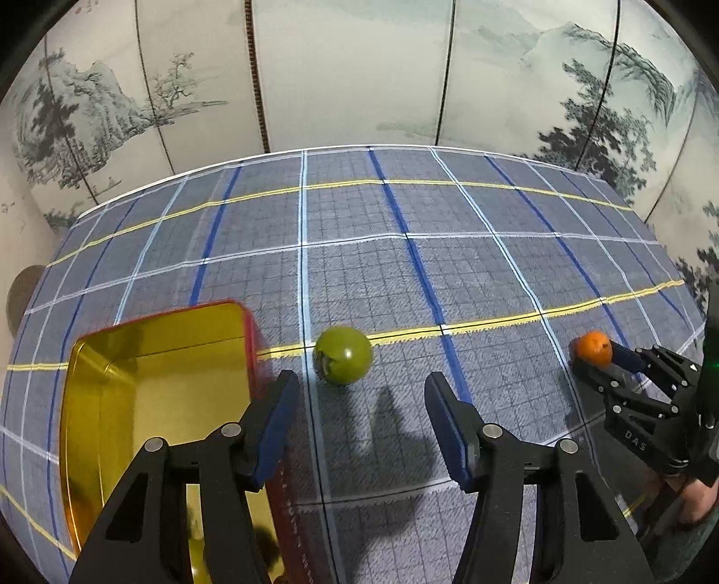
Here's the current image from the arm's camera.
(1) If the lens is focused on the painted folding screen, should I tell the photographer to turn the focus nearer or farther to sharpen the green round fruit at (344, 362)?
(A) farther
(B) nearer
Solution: B
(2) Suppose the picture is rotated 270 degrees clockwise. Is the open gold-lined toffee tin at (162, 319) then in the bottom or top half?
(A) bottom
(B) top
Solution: A
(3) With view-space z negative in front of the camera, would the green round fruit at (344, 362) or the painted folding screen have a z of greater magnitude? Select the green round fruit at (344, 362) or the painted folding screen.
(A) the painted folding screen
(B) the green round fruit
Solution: A
